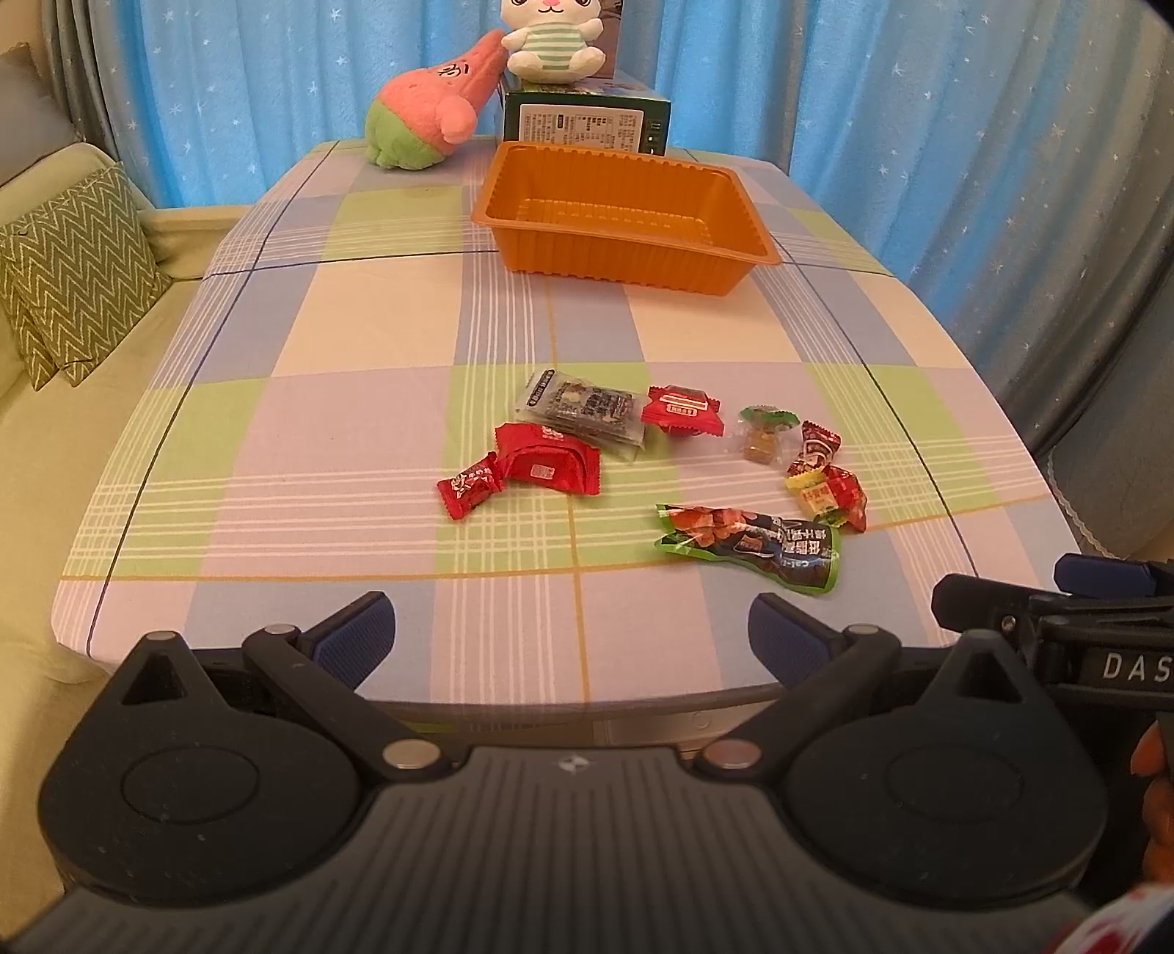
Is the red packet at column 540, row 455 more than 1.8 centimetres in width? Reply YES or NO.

YES.

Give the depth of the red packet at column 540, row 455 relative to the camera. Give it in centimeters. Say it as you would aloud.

Thirty-two centimetres.

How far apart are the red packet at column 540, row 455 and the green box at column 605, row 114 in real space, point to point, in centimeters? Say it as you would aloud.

Forty-nine centimetres.

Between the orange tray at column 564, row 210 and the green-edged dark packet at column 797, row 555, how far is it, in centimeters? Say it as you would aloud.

Forty-six centimetres.

